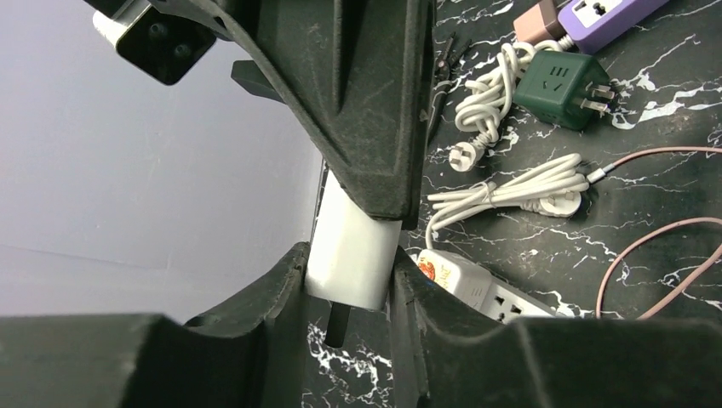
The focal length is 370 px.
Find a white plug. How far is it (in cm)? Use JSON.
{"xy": [462, 155], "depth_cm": 42.4}
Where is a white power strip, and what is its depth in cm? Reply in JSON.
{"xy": [492, 297], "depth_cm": 37.4}
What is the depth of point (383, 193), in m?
0.104
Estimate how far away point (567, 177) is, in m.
0.338
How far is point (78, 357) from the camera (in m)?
0.031
